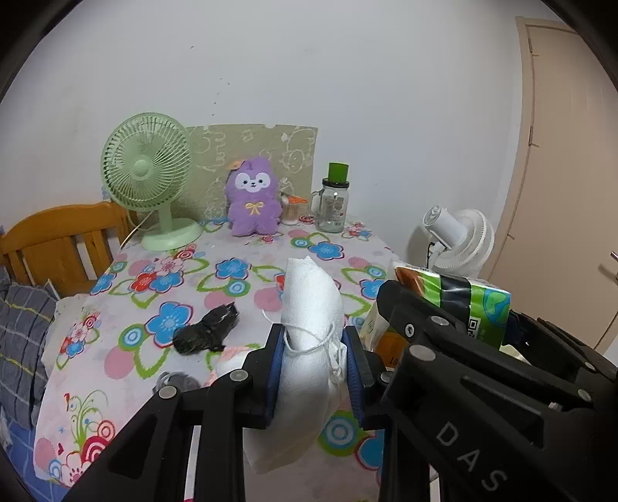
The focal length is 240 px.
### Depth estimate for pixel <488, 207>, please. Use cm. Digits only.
94.8

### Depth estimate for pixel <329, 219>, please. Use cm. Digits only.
63.1

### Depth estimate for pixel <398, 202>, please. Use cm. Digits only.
81.9

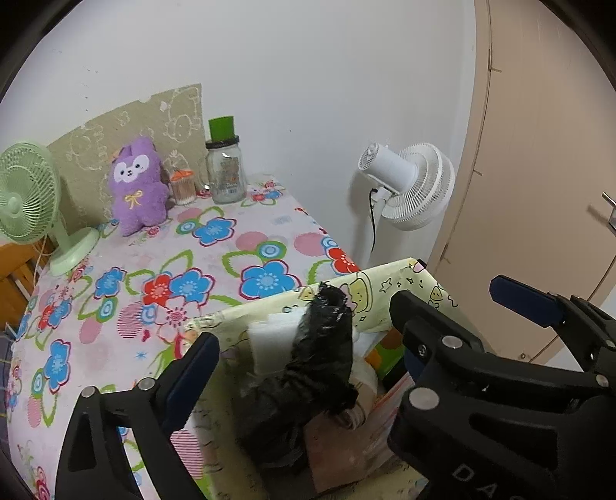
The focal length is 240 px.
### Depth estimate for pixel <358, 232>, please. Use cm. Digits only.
93.8

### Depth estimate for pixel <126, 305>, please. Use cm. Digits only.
26.8

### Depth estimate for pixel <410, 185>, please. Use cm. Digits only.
60.7

